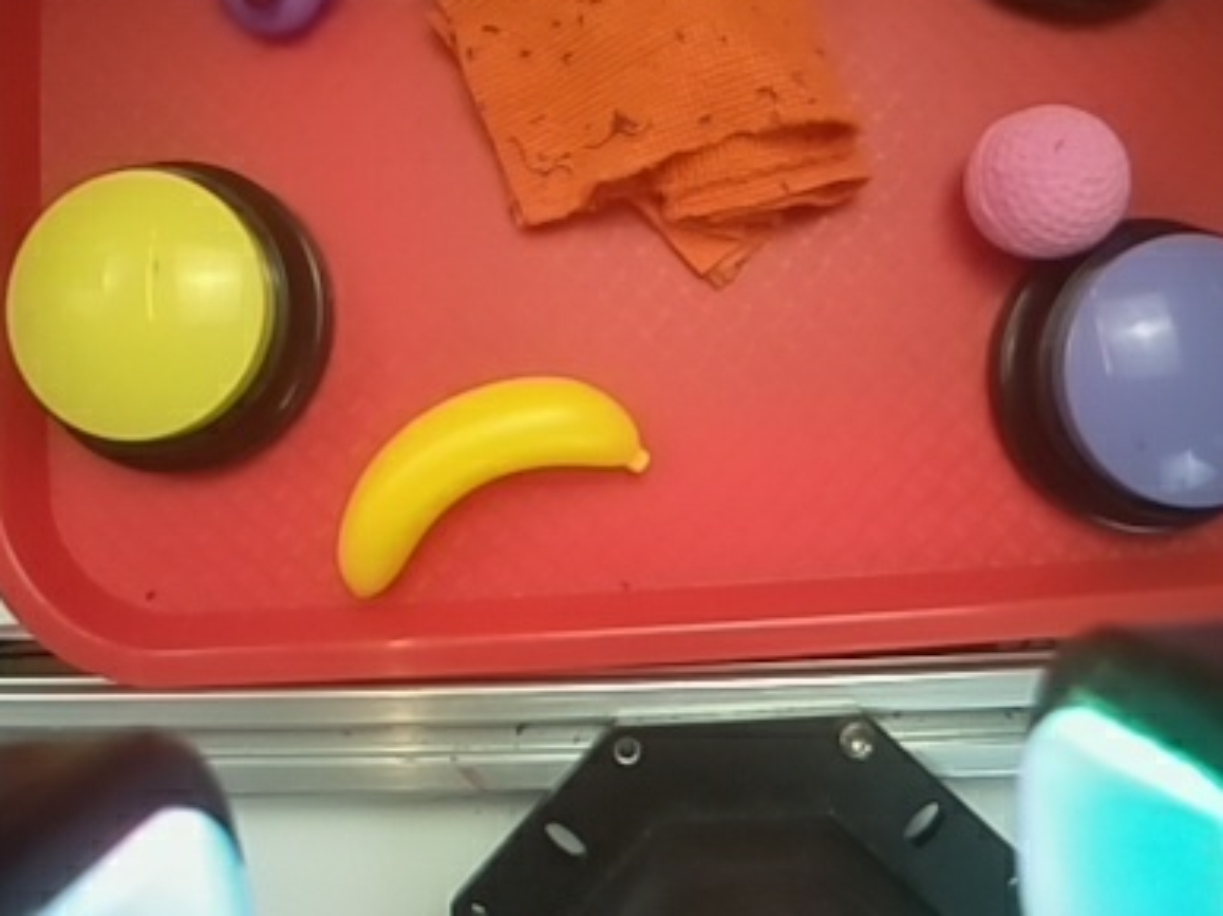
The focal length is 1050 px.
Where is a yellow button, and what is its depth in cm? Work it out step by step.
Position in the image: (140, 312)
Endpoints: (140, 169), (140, 442)
Size in the image = 442 - 169 = 273 px
Real size ≈ 7.0 cm
Distance from the camera = focal length * real size / size in the image = 1050 * 7.0 / 273 = 26.9 cm
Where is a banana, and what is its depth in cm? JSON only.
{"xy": [505, 426], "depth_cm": 28.2}
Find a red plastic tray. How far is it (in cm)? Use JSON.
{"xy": [831, 505], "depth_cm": 30.1}
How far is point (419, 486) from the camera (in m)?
0.28
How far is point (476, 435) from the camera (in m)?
0.28
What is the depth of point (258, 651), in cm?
28.5
